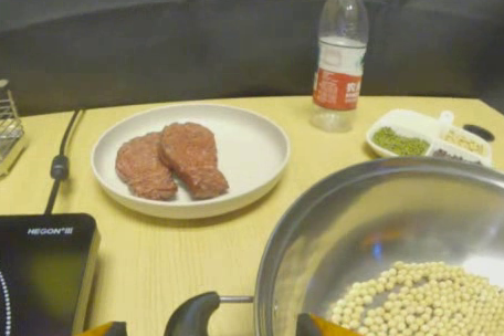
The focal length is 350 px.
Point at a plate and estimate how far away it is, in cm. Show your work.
Location: (251, 140)
Edge pixels: (92, 161), (286, 161)
Apparent size = 286 - 92 = 194 px
Physical size ~ 21.4 cm
Depth = focal length * physical size / apparent size = 350 * 21.4 / 194 = 38.6 cm
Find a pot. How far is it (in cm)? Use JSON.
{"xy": [398, 210], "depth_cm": 24.4}
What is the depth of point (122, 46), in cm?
49.1
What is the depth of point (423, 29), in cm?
46.6
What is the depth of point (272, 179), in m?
0.322
